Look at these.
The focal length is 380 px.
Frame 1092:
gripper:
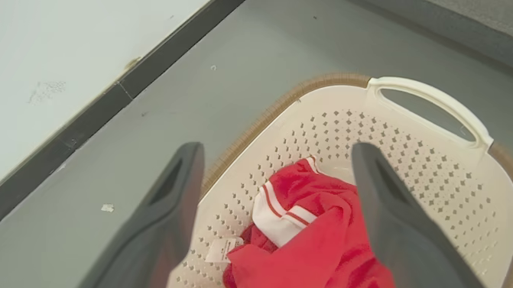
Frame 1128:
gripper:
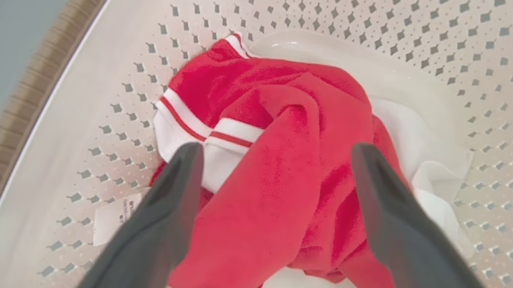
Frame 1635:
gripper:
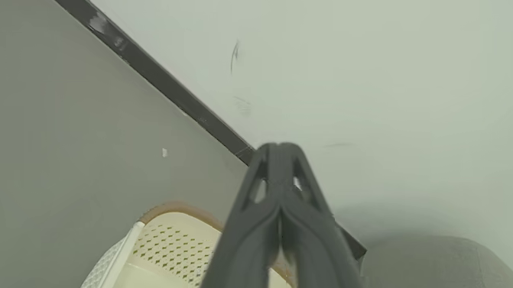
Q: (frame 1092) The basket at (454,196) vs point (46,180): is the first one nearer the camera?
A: Yes.
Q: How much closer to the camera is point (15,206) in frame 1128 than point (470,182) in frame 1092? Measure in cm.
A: 11.3 cm.
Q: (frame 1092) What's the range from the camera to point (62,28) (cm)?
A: 44.1 cm.
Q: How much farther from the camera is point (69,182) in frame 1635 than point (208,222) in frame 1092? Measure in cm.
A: 17.7 cm.
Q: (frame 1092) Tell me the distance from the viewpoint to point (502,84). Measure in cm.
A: 49.1 cm.
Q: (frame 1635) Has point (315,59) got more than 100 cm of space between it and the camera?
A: No.
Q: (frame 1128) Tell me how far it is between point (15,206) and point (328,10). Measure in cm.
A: 20.2 cm.
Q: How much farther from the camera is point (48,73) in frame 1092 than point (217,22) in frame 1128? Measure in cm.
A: 21.9 cm.
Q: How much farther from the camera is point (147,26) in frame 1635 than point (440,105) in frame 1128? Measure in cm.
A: 42.2 cm.
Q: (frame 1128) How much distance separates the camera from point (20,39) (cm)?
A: 35.9 cm.
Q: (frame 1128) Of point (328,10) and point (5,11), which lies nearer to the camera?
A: Point (328,10).
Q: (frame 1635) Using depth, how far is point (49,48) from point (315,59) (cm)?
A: 42.6 cm.
